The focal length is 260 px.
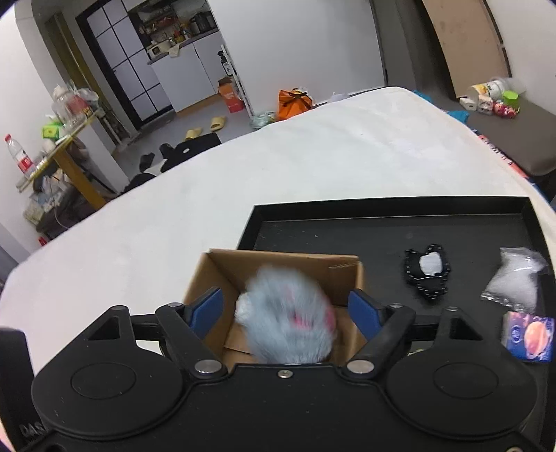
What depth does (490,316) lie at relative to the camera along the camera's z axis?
203 millimetres

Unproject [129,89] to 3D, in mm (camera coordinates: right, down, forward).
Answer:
(-1836, -1668, 2328)

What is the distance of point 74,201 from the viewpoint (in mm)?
1107

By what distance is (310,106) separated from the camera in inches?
50.31

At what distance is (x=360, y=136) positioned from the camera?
46.8 cm

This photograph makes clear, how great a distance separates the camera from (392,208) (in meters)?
0.31

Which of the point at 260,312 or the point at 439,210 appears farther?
the point at 439,210

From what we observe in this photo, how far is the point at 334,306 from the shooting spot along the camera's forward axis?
0.851 feet

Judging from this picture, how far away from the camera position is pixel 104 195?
4.476 feet

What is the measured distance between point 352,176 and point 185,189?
35.7cm

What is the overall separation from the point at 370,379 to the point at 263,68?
1506mm

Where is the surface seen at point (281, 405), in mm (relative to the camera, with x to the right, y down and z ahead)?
(-1, 36, 45)

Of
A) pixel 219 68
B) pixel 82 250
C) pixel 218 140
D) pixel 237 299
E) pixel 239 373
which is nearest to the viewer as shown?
pixel 239 373

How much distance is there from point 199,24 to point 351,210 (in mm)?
2698

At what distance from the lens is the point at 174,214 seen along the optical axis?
49.3 cm

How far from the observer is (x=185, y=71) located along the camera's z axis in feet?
6.62

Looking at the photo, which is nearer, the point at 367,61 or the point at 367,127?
the point at 367,127

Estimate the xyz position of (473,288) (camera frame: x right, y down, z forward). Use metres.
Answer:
(0.212, 0.065, 0.229)

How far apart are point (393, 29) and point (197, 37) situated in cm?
180.3

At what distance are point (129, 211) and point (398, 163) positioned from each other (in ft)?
2.00

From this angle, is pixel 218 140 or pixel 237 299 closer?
pixel 237 299

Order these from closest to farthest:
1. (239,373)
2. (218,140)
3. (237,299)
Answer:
(239,373), (237,299), (218,140)

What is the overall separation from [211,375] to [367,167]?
0.41 m
